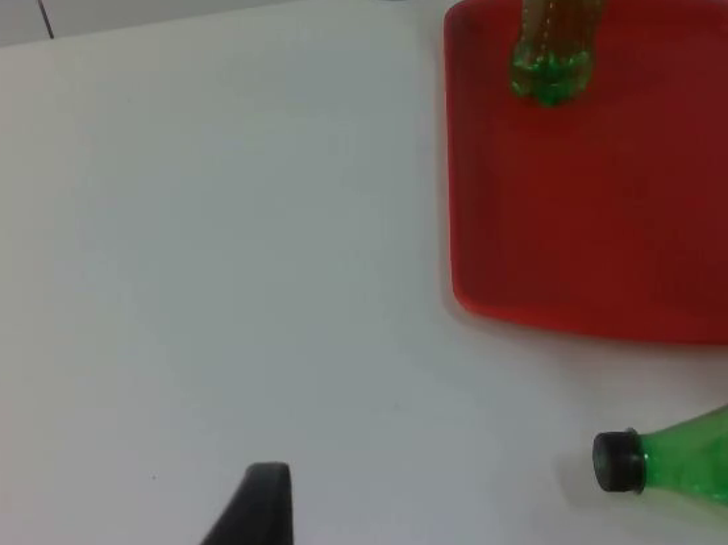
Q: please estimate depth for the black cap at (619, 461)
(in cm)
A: 39.5 cm.
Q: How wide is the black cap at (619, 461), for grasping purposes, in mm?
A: 24 mm.
